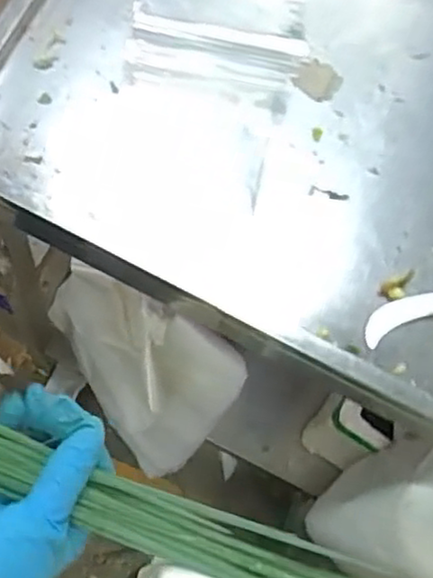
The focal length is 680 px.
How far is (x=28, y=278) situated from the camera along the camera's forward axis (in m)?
0.948

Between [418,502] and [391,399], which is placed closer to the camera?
[391,399]

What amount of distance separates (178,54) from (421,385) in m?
0.377

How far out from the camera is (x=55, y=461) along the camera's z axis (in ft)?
1.123

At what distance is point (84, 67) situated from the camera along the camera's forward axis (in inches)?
27.15

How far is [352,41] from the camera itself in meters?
0.741

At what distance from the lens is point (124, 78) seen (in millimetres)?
695

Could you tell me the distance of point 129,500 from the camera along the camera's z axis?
14.01 inches

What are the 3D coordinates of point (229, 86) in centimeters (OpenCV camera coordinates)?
(0.7, -18.8, 71.0)

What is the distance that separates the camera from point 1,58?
67.2 centimetres

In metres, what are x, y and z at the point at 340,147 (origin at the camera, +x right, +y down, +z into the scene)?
(0.112, -0.127, 0.704)

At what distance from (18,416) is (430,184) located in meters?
0.467

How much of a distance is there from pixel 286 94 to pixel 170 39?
12.3cm

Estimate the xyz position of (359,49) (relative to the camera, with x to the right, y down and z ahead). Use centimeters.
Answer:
(13.1, -22.2, 73.9)

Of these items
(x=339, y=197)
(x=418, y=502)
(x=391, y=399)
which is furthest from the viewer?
(x=418, y=502)

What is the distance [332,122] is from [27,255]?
439 mm

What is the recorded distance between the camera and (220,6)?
0.709 metres

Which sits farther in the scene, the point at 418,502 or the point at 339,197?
the point at 418,502

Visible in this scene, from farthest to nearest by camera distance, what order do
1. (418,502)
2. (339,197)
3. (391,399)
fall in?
(418,502)
(339,197)
(391,399)

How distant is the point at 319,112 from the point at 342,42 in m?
0.077

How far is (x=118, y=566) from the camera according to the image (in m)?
1.222

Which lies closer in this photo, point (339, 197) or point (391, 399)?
point (391, 399)

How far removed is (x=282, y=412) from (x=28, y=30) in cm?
72.5
